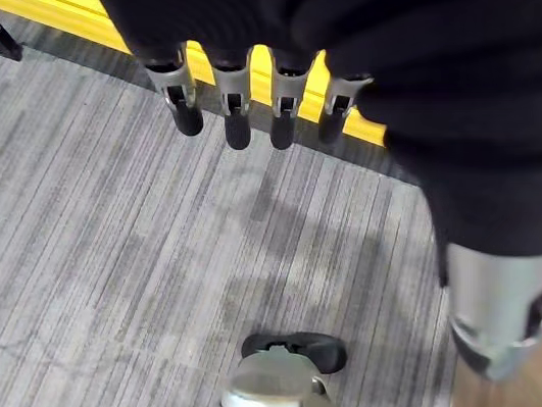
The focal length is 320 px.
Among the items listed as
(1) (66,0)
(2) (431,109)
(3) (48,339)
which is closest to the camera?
(2) (431,109)

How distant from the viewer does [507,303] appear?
9.1 cm

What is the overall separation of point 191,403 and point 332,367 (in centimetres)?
25.4

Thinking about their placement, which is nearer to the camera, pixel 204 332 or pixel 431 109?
pixel 431 109

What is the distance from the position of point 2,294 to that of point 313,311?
1.816 feet

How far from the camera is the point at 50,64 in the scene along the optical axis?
0.646 m

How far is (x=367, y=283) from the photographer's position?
23.90 inches

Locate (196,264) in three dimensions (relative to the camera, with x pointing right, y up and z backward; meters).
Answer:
(-0.140, -0.115, -0.588)

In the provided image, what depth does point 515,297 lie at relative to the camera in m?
0.089

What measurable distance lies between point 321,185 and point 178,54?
553 mm

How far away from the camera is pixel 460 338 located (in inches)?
4.45

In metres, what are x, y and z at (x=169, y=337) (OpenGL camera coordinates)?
(-0.180, -0.239, -0.557)

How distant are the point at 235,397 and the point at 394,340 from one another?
0.406 meters

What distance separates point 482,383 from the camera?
0.550 metres

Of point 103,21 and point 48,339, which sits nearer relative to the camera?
point 103,21

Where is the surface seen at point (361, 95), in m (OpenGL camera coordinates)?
(0.022, 0.026, -0.078)

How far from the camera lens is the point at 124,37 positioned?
0.085m

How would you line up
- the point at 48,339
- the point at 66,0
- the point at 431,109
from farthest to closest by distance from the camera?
1. the point at 48,339
2. the point at 66,0
3. the point at 431,109

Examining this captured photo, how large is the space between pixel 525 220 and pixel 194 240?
0.567 meters

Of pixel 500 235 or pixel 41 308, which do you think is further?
pixel 41 308

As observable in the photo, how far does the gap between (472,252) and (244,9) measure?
0.081 m

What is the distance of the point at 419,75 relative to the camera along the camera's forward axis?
62 mm

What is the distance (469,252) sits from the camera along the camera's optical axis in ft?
0.284
